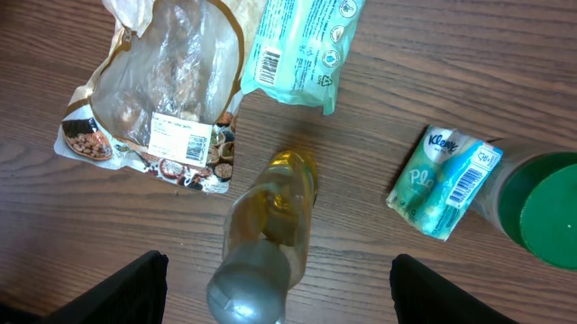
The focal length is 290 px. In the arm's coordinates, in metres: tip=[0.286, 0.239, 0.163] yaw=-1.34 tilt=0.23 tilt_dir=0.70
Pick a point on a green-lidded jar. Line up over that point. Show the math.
Green-lidded jar: pixel (526, 201)
Spot straight below the gripper: (299, 198)
Error right in the picture: about 0.127 m
Error up in the picture: about -0.003 m
Picture right, in the arm's axes = (cos(yaw), sin(yaw)) = (cos(-1.34), sin(-1.34)) = (0.229, -0.973)
Picture up, in the arm's axes = (-sin(yaw), cos(yaw)) = (0.973, 0.229)
Move = error right * picture right + error up * picture up = 0.127 * (0.229, -0.973) + (-0.003) * (0.973, 0.229) = (0.026, -0.124) m
New position = tip + move = (0.286, 0.239) + (0.026, -0.124) = (0.312, 0.115) m
Length of the move = sqrt(0.026^2 + (-0.124)^2) = 0.127 m
Lined up before moving (within 0.02 m)? 0.127 >= 0.02, so no
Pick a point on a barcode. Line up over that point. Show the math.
Barcode: pixel (271, 53)
Spot straight below the gripper: (299, 198)
Error right in the picture: about -0.028 m
Error up in the picture: about 0.086 m
Picture right, in the arm's axes = (cos(yaw), sin(yaw)) = (cos(-1.34), sin(-1.34)) = (0.229, -0.973)
Picture up, in the arm's axes = (-sin(yaw), cos(yaw)) = (0.973, 0.229)
Move = error right * picture right + error up * picture up = -0.028 * (0.229, -0.973) + 0.086 * (0.973, 0.229) = (0.077, 0.047) m
New position = tip + move = (0.286, 0.239) + (0.077, 0.047) = (0.363, 0.286) m
Length of the move = sqrt(0.077^2 + 0.047^2) = 0.090 m
Lined up before moving (within 0.02 m)? 0.090 >= 0.02, so no
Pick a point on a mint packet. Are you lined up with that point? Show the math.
Mint packet: pixel (453, 161)
Spot straight below the gripper: (299, 198)
Error right in the picture: about 0.102 m
Error up in the picture: about 0.011 m
Picture right, in the arm's axes = (cos(yaw), sin(yaw)) = (cos(-1.34), sin(-1.34)) = (0.229, -0.973)
Picture up, in the arm's axes = (-sin(yaw), cos(yaw)) = (0.973, 0.229)
Move = error right * picture right + error up * picture up = 0.102 * (0.229, -0.973) + 0.011 * (0.973, 0.229) = (0.034, -0.097) m
New position = tip + move = (0.286, 0.239) + (0.034, -0.097) = (0.320, 0.142) m
Length of the move = sqrt(0.034^2 + (-0.097)^2) = 0.103 m
Lined up (within 0.02 m)? 0.103 >= 0.02, so no
